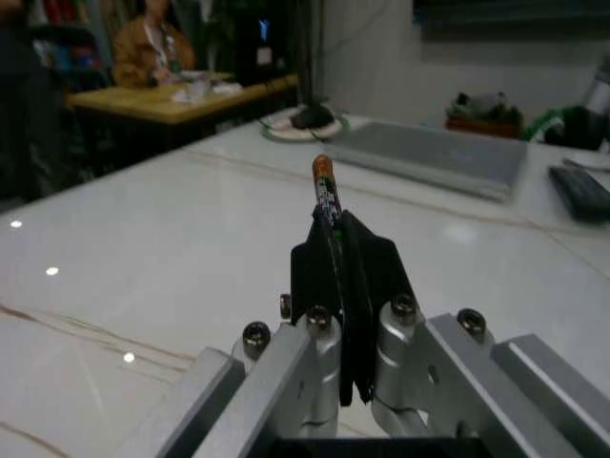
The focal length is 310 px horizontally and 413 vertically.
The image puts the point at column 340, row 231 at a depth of 0.13 m.
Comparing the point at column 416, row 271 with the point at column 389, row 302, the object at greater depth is the point at column 416, row 271.
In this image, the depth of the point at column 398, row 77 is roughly 1.83 m.
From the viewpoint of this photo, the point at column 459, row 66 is 1.61 m away.
